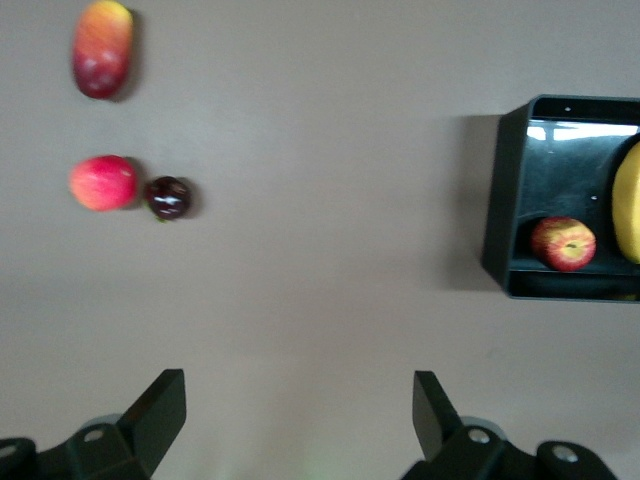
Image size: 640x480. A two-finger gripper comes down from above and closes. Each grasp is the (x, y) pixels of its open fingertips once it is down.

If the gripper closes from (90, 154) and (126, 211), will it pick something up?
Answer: Yes

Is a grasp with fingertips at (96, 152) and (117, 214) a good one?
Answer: Yes

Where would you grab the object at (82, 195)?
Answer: [[101, 149], [115, 216]]

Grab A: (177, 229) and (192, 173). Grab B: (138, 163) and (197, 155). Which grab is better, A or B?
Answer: A

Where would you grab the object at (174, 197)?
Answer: [[163, 169], [180, 225]]

